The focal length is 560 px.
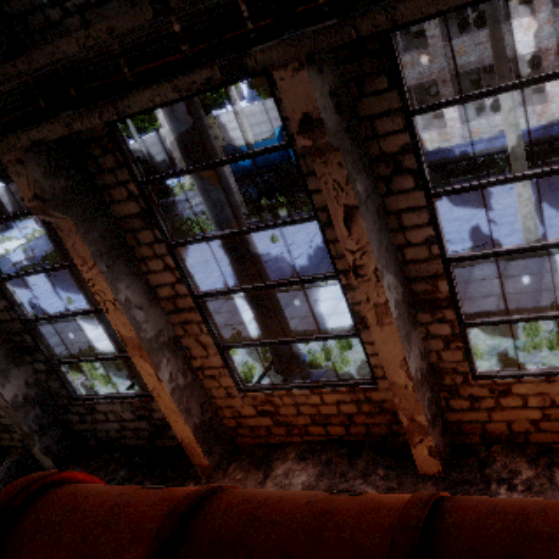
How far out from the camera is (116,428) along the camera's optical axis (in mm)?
13006

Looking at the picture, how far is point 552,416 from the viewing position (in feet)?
26.1

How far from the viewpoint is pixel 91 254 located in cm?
940

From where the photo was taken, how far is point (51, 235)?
12313mm

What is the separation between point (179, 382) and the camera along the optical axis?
10523 mm

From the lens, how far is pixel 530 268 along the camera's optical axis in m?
14.6

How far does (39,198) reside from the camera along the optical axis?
29.3ft

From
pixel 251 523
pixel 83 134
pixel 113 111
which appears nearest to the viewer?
pixel 251 523

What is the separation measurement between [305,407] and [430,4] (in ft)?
22.8

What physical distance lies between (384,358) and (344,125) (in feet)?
10.5

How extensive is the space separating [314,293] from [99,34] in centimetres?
1228

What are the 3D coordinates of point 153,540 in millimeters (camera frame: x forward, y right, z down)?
(6711, -1443, 3087)

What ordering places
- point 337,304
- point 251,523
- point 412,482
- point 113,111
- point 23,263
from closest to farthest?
1. point 251,523
2. point 113,111
3. point 412,482
4. point 337,304
5. point 23,263

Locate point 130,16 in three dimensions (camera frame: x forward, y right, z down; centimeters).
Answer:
(690, -160, -292)

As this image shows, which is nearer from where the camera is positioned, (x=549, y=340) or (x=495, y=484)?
(x=495, y=484)

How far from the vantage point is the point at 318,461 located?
9.86m

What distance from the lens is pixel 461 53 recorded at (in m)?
24.0

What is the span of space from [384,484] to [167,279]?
5.04m

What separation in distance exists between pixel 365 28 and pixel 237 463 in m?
8.16

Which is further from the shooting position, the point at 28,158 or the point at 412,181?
the point at 28,158

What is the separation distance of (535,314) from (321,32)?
15.0 feet

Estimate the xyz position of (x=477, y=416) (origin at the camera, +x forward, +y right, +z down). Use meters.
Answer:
(8.57, 3.21, 2.23)
